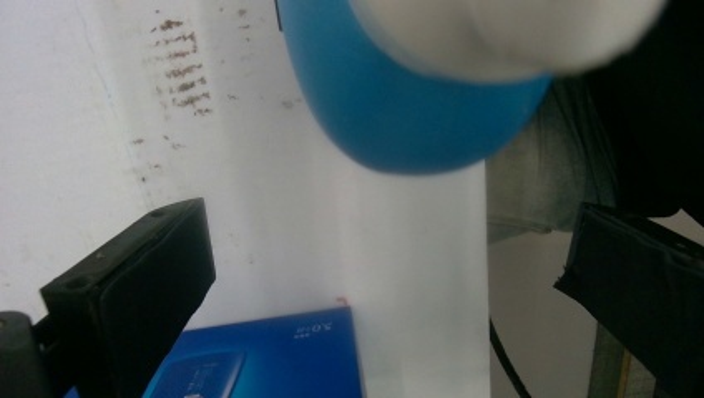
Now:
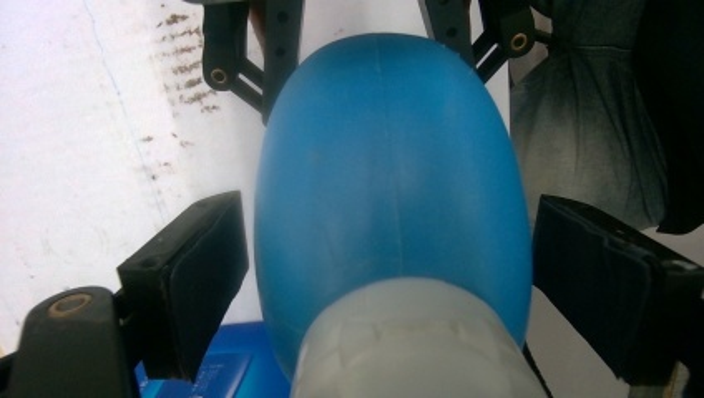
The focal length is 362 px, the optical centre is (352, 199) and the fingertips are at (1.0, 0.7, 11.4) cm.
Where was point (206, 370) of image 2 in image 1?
[200, 369]
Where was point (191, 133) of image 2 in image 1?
[183, 135]
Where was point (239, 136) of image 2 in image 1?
[231, 140]
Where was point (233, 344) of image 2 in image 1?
[224, 343]
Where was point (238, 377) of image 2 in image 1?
[233, 374]
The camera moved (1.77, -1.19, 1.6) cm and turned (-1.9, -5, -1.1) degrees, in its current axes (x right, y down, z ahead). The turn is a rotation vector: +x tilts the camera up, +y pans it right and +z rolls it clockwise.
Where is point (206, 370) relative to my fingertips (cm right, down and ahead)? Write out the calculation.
In image 1: (200, 369)
Lens distortion: small
Without the rotation = (200, 369) rotated by (1.9, 5, 1.1) degrees = (235, 347)
Disparity in x = 235 - 206 = 29 px
Pixels from centre = 235 - 352 = -117 px
Depth = (focal length * move right - pixels from centre * move ahead) / disparity = (362 * 1.77 - (-117) * 1.6) / 29 = (640.74 - (-187.2)) / 29 = 827.94 / 29 = 28.5 cm
Right of the camera ~ -11.6 cm
Down from the camera ~ 13.7 cm
Offset = (right, down, depth) - fingertips = (-11.6, 13.7, 28.5) - (1.0, 0.7, 11.4) = (-12.6, 13.0, 17.1) cm
Is that point where the fingertips would close? no
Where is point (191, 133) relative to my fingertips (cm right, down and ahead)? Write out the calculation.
In image 1: (183, 135)
Lens distortion: small
Without the rotation = (183, 135) rotated by (1.9, 5, 1.1) degrees = (220, 122)
Disparity in x = 220 - 191 = 29 px
Pixels from centre = 220 - 352 = -132 px
Depth = (focal length * move right - pixels from centre * move ahead) / disparity = (362 * 1.77 - (-132) * 1.6) / 29 = (640.74 - (-211.2)) / 29 = 851.94 / 29 = 29.4 cm
Right of the camera = (x - centre x) * depth / focal length = (191 - 352) * 29.4 / 362 = -13.1 cm
Down from the camera = (y - centre y) * depth / focal length = (133 - 199) * 29.4 / 362 = -5.4 cm
Offset = (right, down, depth) - fingertips = (-13.1, -5.4, 29.4) - (1.0, 0.7, 11.4) = (-14.1, -6.1, 18.0) cm
Is that point where the fingertips would close? no
